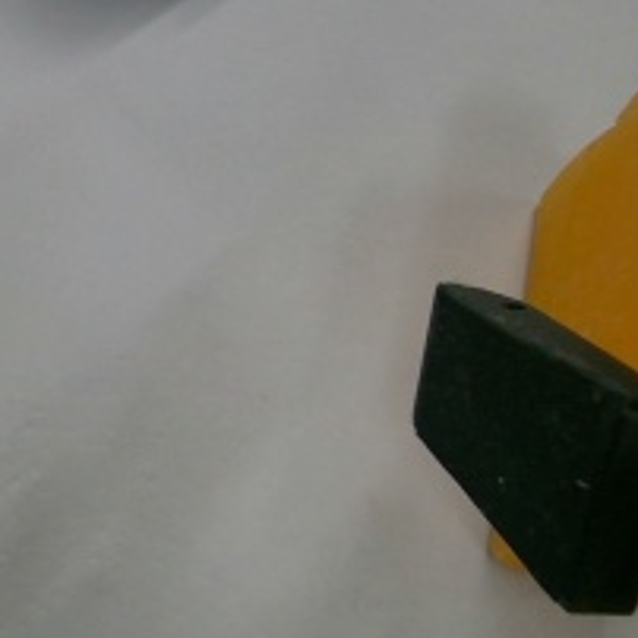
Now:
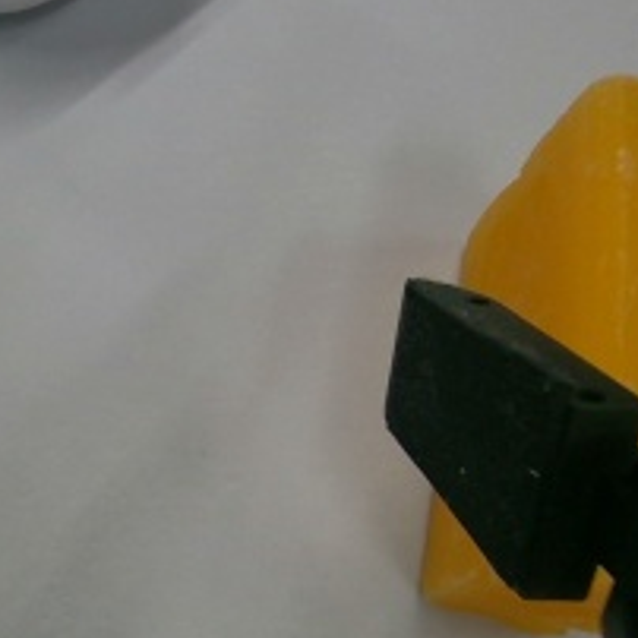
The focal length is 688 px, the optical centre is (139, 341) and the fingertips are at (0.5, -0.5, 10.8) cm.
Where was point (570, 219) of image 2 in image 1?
out of view
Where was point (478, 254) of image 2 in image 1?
[560, 207]
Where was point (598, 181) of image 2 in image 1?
out of view
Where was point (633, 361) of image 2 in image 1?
out of view
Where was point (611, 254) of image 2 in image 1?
out of view
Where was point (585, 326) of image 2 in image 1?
out of view
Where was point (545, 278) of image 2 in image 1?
out of view
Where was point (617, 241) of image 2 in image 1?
out of view
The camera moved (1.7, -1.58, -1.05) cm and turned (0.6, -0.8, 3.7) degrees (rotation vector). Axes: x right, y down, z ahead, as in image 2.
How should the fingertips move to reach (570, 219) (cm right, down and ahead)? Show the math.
Same point in image 1: out of view, so can't triangulate
Depth by eye ≈ 14.1 cm
Right of the camera = (x − centre x) × depth ÷ focal length = (570 − 139) × 14.1 ÷ 688 = 8.8 cm
Down from the camera = (y − centre y) × depth ÷ focal length = (219 − 341) × 14.1 ÷ 688 = -2.5 cm
From the fingertips = (right, down, depth) − fingertips = (8.8, -2.5, 14.1) − (0.5, -0.5, 10.8) = (8.3, -2.0, 3.3) cm
Between the fingers? no
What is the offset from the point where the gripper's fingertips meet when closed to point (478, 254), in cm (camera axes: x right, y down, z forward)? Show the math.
Same point in image 1: (560, 207)
Lens distortion: small
Without the rotation = (560, 207) rotated by (-0.6, 0.8, -3.7) degrees = (563, 186)
Shift in x = 563 − 478 = 85 px
Pixels from centre = 563 − 139 = 424 px
Depth = (focal length × move right − pixels from centre × move ahead) ÷ shift = (688 × 1.7 − 424 × (-1.05)) ÷ 85 = (1169.6 − (-445.2)) ÷ 85 = 1614.8 ÷ 85 = 19.0 cm
Right of the camera = (x − centre x) × depth ÷ focal length = (478 − 139) × 19.0 ÷ 688 = 9.4 cm
Down from the camera = (y − centre y) × depth ÷ focal length = (254 − 341) × 19.0 ÷ 688 = -2.4 cm
From the fingertips = (right, down, depth) − fingertips = (9.4, -2.4, 19.0) − (0.5, -0.5, 10.8) = (8.9, -1.9, 8.2) cm
Between the fingers? no
